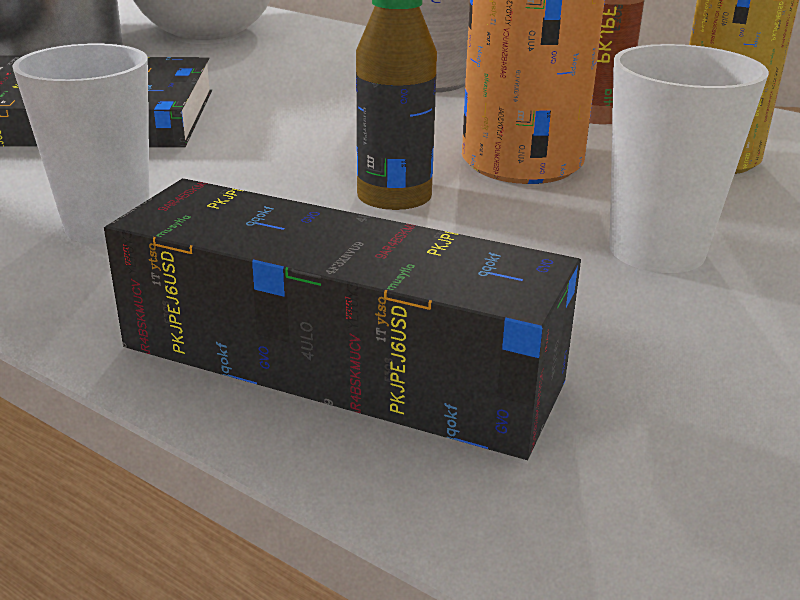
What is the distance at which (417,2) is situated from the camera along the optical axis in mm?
537

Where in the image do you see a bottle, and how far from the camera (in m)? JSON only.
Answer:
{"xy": [395, 107], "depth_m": 0.554}

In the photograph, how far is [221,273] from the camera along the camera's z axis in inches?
15.75

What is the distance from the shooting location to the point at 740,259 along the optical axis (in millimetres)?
538

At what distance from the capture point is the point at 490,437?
15.09 inches

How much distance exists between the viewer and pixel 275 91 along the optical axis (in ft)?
2.580

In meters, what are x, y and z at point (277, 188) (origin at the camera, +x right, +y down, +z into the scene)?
(-0.081, -0.074, 0.614)

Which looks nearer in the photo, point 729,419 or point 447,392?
point 447,392

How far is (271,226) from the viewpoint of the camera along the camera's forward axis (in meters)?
0.417

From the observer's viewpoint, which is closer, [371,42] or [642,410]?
[642,410]

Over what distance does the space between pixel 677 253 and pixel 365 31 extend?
0.731 feet

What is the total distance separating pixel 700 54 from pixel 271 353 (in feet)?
0.976

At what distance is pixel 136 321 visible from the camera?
436 millimetres

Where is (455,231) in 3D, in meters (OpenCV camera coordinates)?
(0.034, -0.042, 0.563)

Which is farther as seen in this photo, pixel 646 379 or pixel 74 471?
pixel 74 471

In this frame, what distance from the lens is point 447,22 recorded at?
2.480ft

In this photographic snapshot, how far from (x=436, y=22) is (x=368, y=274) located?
433mm

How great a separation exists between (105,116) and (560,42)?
275 millimetres
